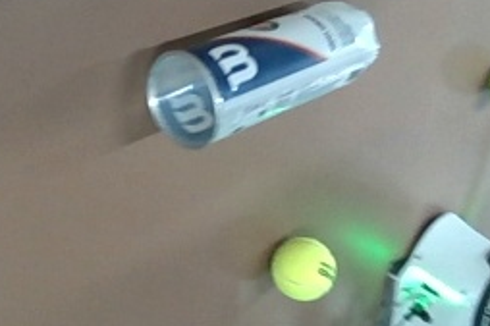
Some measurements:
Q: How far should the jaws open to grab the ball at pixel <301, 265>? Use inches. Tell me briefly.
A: Around 2.7 inches across.
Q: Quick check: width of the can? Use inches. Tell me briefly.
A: Maybe 2.7 inches.
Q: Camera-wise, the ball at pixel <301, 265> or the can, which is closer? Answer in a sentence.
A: Pretty sure it's the can.
